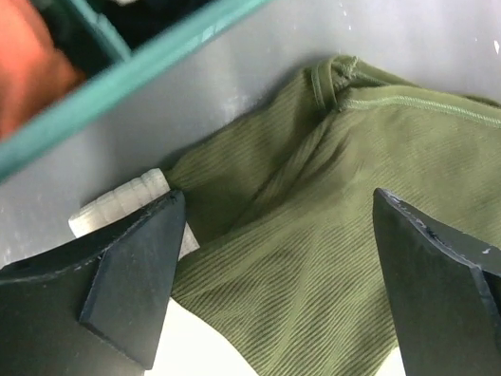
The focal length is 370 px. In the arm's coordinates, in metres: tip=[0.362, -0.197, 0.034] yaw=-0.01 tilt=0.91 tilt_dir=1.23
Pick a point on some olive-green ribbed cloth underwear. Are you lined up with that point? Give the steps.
Olive-green ribbed cloth underwear: at (283, 276)
Where the gripper would land, going straight down: (269, 196)
Gap right in the image ≈ 0.005 m
Gap up in the image ≈ -0.035 m
Image right, in the arm's axes = (cos(yaw), sin(yaw)) = (cos(-0.01), sin(-0.01)) = (1.000, -0.010)
Image up, in the arm's axes = (-sin(yaw), cos(yaw)) = (0.010, 1.000)
Move = gap right × image right + gap up × image up = 0.005 × (1.000, -0.010) + (-0.035) × (0.010, 1.000) = (0.005, -0.035) m
Target = tip + move = (0.362, -0.197) + (0.005, -0.035) = (0.367, -0.232) m
Distance to move = √(0.005² + (-0.035)²) = 0.035 m
Lined up (within 0.02 m)? 0.035 ≥ 0.02, so no
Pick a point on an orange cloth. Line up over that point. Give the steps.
Orange cloth: at (17, 74)
Where the gripper would land, going straight down: (269, 196)
Gap right in the image ≈ -0.075 m
Gap up in the image ≈ 0.037 m
Image right, in the arm's axes = (cos(yaw), sin(yaw)) = (cos(-0.01), sin(-0.01)) = (1.000, -0.010)
Image up, in the arm's axes = (-sin(yaw), cos(yaw)) = (0.010, 1.000)
Move = gap right × image right + gap up × image up = -0.075 × (1.000, -0.010) + 0.037 × (0.010, 1.000) = (-0.075, 0.038) m
Target = tip + move = (0.362, -0.197) + (-0.075, 0.038) = (0.287, -0.159) m
Distance to move = √((-0.075)² + 0.038²) = 0.084 m
Lined up already (within 0.02 m)? 0.084 ≥ 0.02, so no
